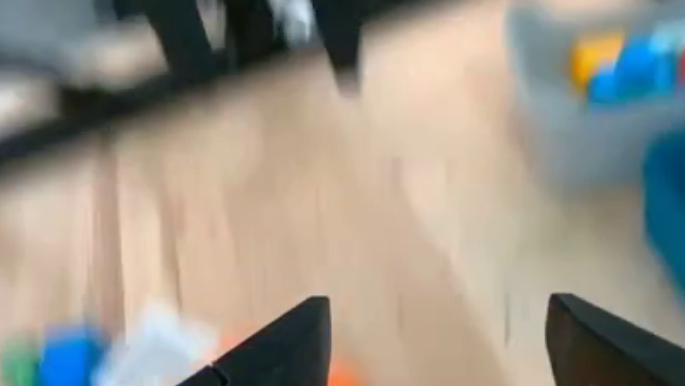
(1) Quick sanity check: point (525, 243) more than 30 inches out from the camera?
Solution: no
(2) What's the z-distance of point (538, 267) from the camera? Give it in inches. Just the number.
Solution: 14.0
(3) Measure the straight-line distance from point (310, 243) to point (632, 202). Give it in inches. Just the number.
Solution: 9.2
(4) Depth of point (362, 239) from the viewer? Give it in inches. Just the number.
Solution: 16.1
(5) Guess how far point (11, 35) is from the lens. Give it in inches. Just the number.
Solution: 106.7
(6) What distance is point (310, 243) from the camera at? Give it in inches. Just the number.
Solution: 16.6
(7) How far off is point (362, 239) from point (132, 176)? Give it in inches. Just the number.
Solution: 9.8
